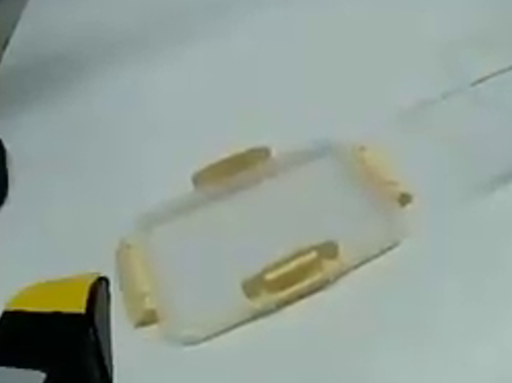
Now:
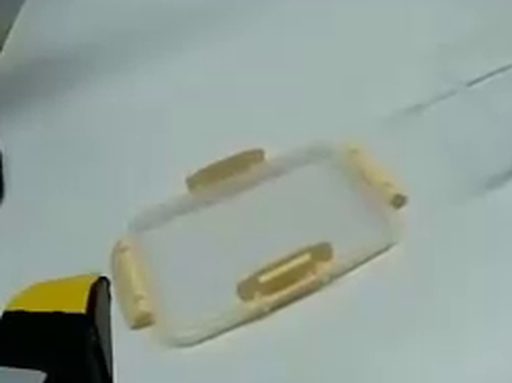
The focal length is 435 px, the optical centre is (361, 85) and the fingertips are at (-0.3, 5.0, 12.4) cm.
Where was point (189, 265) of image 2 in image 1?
[193, 264]
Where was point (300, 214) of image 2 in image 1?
[305, 211]
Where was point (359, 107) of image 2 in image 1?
[361, 107]
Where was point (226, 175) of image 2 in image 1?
[232, 172]
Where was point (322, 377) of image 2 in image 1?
[319, 377]
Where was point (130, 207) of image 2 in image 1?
[134, 204]
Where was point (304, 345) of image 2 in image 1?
[302, 344]
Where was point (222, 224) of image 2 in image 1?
[227, 221]
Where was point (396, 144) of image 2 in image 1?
[402, 142]
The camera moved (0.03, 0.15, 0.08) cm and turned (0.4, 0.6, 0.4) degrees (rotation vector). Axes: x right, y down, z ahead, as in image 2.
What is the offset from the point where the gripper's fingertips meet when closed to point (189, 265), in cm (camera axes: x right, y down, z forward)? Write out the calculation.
Same point in image 1: (193, 264)
Lens distortion: too large to triangulate
Depth by eye ≈ 25.0 cm
Right of the camera ≈ -11.2 cm
Down from the camera ≈ 11.8 cm
From the fingertips = (right, down, depth) − fingertips = (-11.2, 11.8, 25.0) − (-0.3, 5.0, 12.4) = (-10.9, 6.8, 12.6) cm
Between the fingers? no
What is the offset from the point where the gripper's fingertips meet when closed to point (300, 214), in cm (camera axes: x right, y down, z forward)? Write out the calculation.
Same point in image 1: (305, 211)
Lens distortion: small
With the camera's turn undone = (305, 211) rotated by (-0.4, -0.6, -0.4) degrees = (301, 215)
Disparity in x = 301 − 300 = 1 px, too small to triangulate
Depth by eye ≈ 28.9 cm
Right of the camera ≈ -4.3 cm
Down from the camera ≈ 8.9 cm
From the fingertips = (right, down, depth) − fingertips = (-4.3, 8.9, 28.9) − (-0.3, 5.0, 12.4) = (-4.0, 3.9, 16.5) cm
Between the fingers? no
